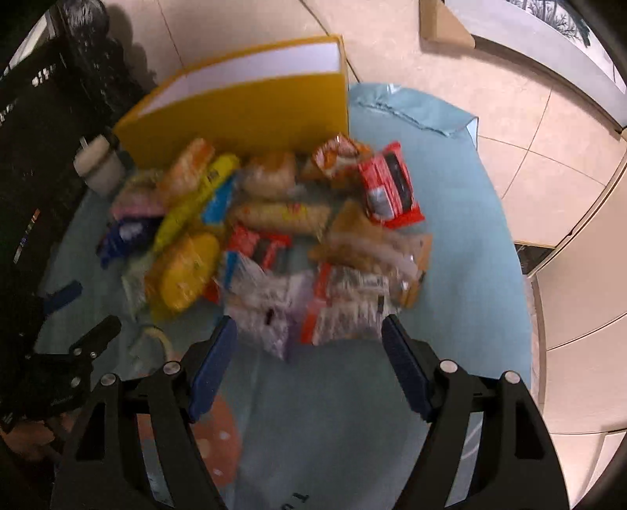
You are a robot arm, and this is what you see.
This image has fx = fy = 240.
Prompt: Can you see a red packet? Answer in JSON.
Response: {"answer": true}

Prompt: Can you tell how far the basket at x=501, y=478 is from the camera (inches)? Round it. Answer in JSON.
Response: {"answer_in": null}

Prompt: What distance is pixel x=283, y=207 from the camera at (inches)? Round it. Answer in JSON.
Response: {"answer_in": 9}

Prompt: Check whether the camera can see a yellow box. Answer in JSON.
Response: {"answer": true}

